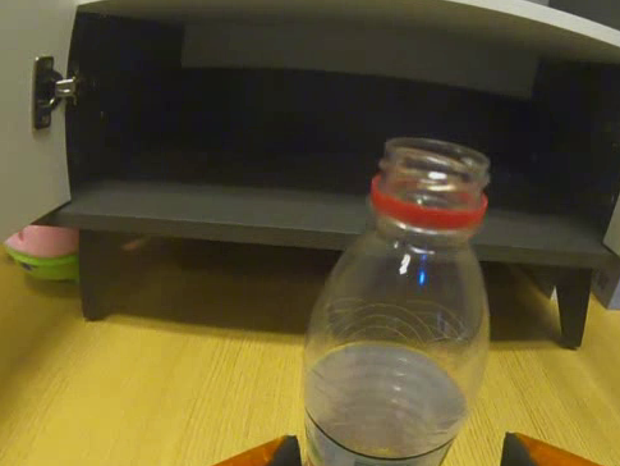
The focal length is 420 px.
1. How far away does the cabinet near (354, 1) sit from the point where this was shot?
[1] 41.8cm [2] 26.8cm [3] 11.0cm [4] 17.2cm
2
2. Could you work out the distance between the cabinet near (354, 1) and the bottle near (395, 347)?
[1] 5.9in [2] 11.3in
2
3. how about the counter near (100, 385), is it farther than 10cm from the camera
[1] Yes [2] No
1
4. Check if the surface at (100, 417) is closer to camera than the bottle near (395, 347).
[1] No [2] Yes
1
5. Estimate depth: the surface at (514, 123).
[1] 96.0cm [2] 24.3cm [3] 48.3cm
3
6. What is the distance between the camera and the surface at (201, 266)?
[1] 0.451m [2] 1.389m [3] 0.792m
1
